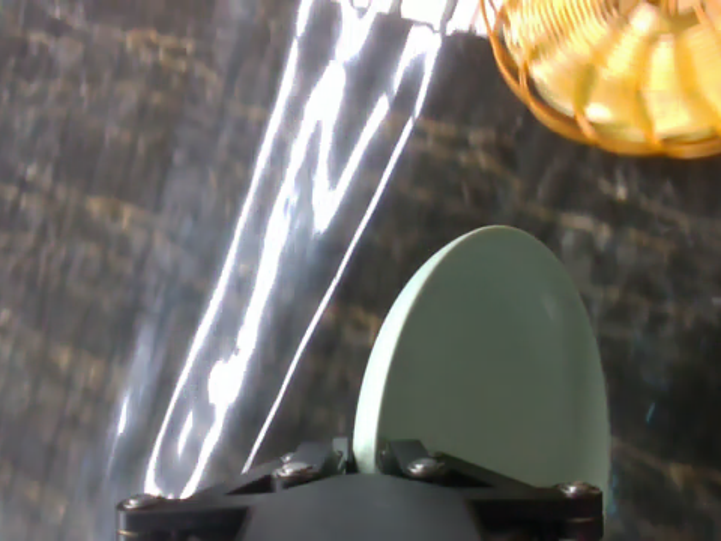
| pixel (703,123) camera depth | 15 inches. |
| pixel (191,392) distance to camera | 23 inches. |
| pixel (8,244) depth estimate | 26 inches. |
| more remote of pixel (715,513) and pixel (87,493) | Pixel (87,493). |
| pixel (87,493) ↔ pixel (208,95) distance | 15 inches. |
| distance from camera to pixel (208,95) | 22 inches. |
| pixel (386,139) depth | 19 inches. |
| pixel (703,123) → pixel (386,139) length | 8 inches. |
